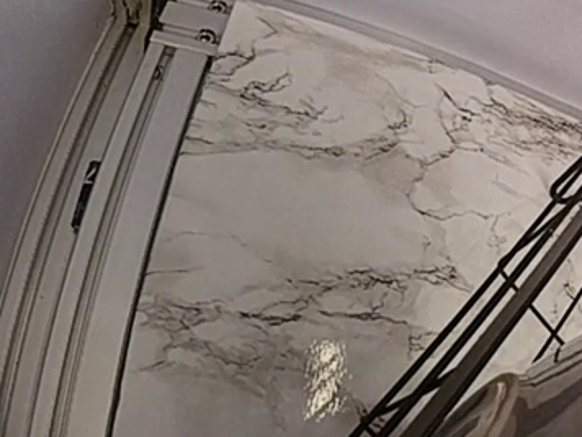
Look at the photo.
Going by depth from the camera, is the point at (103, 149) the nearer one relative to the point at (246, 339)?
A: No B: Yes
A
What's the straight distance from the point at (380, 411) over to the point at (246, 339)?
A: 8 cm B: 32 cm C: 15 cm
A
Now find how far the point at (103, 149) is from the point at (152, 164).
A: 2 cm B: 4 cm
B
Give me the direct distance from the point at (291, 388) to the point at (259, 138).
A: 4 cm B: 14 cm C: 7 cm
B
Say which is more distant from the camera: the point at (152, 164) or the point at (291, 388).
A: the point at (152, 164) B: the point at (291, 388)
A
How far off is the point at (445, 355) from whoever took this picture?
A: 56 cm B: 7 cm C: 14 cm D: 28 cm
D
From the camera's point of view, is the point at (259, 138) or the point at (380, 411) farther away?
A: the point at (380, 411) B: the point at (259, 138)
B
